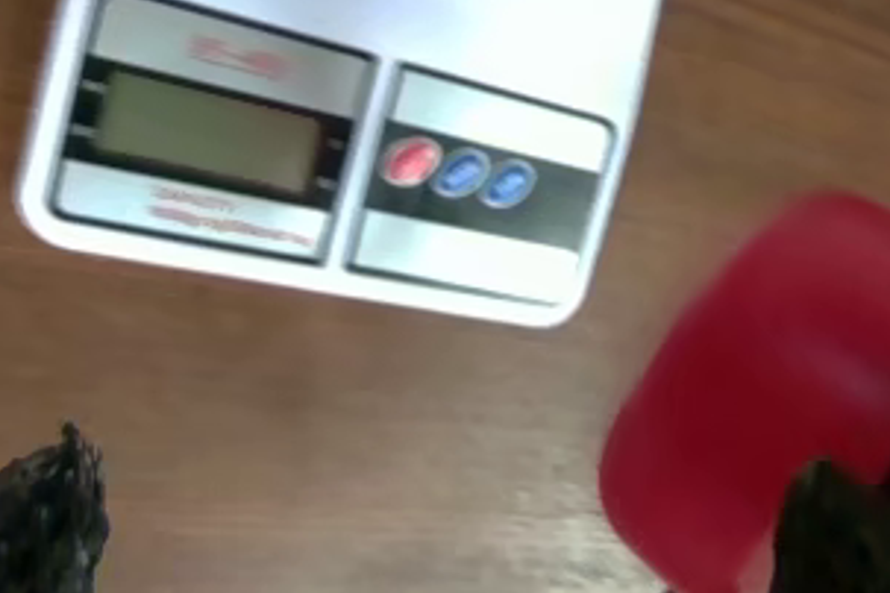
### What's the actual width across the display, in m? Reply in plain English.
Somewhere near 0.018m.

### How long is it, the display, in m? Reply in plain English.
Probably 0.051m.

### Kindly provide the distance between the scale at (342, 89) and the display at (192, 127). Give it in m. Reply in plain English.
Looks like 0.038m.

